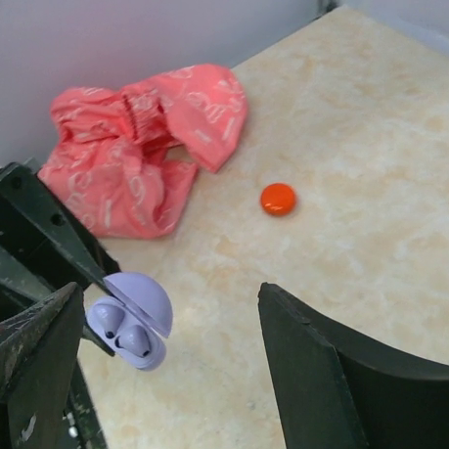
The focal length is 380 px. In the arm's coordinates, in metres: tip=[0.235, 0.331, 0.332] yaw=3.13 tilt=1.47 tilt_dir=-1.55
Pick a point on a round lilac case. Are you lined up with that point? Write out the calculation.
Round lilac case: at (126, 318)
Going straight down, the gripper lands at: (251, 418)
Offset right in the image ≈ -0.039 m
Offset up in the image ≈ 0.012 m
Image right, in the arm's axes = (cos(yaw), sin(yaw)) = (cos(3.13), sin(3.13)) = (-1.000, 0.012)
Image up, in the arm's axes = (-sin(yaw), cos(yaw)) = (-0.012, -1.000)
Move = offset right · image right + offset up · image up = -0.039 · (-1.000, 0.012) + 0.012 · (-0.012, -1.000) = (0.039, -0.012) m
Goal = tip + move = (0.235, 0.331) + (0.039, -0.012) = (0.274, 0.319) m
Length of the move = √(0.039² + (-0.012)²) = 0.041 m
Lined up (within 0.02 m)? 0.041 ≥ 0.02, so no
